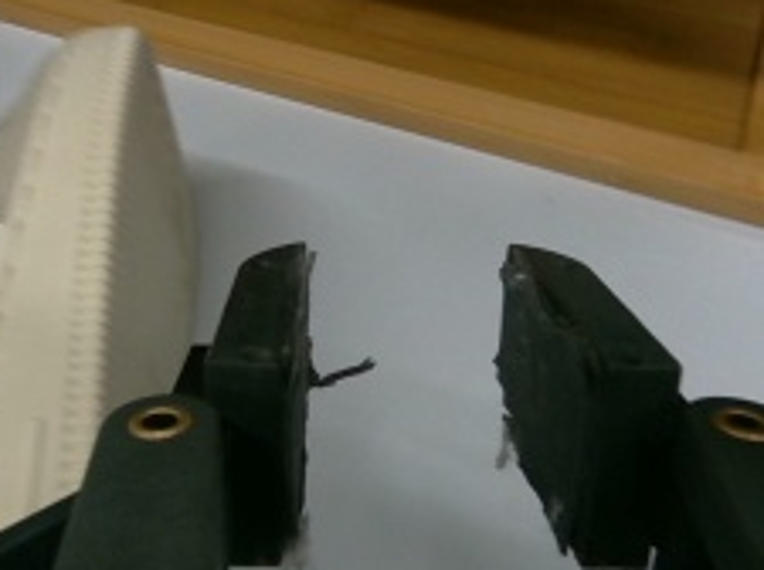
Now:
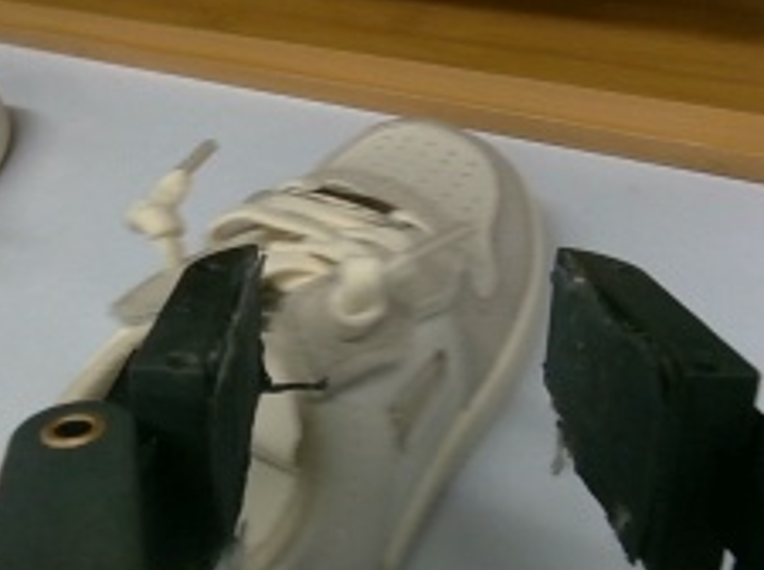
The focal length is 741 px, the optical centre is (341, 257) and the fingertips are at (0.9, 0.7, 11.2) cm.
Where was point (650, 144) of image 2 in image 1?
[567, 157]
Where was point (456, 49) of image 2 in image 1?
[391, 48]
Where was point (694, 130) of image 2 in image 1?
[609, 146]
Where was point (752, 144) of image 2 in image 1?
[660, 164]
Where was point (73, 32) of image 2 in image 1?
out of view
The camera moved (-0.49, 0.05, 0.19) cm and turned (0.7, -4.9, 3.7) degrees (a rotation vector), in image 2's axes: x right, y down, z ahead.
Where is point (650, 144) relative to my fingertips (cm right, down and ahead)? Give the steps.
Same point in image 1: (567, 157)
Lens distortion: small
Corrected for the turn = (567, 157) rotated by (-0.7, 4.9, -3.7) degrees = (631, 146)
Disparity in x = 631 - 650 = -19 px
Pixels from centre = 631 - 341 = 290 px
Depth = (focal length · move right - pixels from centre · move ahead) / disparity = (741 · (-0.49) - 290 · 0.19) / (-19) = (-363.09 - 55.1) / (-19) = -418.19 / (-19) = 22.0 cm
Right of the camera = (x - centre x) · depth / focal length = (650 - 341) · 22.0 / 741 = 9.2 cm
Down from the camera = (y - centre y) · depth / focal length = (144 - 257) · 22.0 / 741 = -3.4 cm
Offset = (right, down, depth) - fingertips = (9.2, -3.4, 22.0) - (0.9, 0.7, 11.2) = (8.3, -4.1, 10.8) cm
Is that point where the fingertips would close? no
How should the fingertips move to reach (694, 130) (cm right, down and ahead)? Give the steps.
Same point in image 1: (609, 146)
Lens distortion: small
Corrected for the turn = (609, 146) rotated by (-0.7, 4.9, -3.7) degrees = (675, 132)
Disparity in x = 675 - 694 = -19 px
Pixels from centre = 675 - 341 = 334 px
Depth = (focal length · move right - pixels from centre · move ahead) / disparity = (741 · (-0.49) - 334 · 0.19) / (-19) = (-363.09 - 63.46) / (-19) = -426.55 / (-19) = 22.4 cm
Right of the camera = (x - centre x) · depth / focal length = (694 - 341) · 22.4 / 741 = 10.7 cm
Down from the camera = (y - centre y) · depth / focal length = (130 - 257) · 22.4 / 741 = -3.8 cm
Offset = (right, down, depth) - fingertips = (10.7, -3.8, 22.4) - (0.9, 0.7, 11.2) = (9.8, -4.5, 11.2) cm
Is that point where the fingertips would close? no
